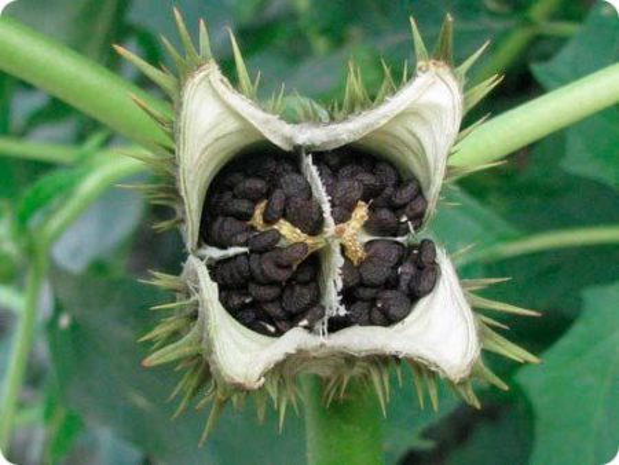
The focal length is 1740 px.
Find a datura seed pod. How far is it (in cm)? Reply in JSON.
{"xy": [312, 235], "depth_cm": 19.9}
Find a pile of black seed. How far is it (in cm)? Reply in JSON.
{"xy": [292, 268], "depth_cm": 19.9}
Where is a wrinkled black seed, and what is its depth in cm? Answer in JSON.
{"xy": [226, 230], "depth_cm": 19.9}
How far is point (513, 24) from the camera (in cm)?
28.3
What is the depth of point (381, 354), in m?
0.192
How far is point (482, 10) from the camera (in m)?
0.280
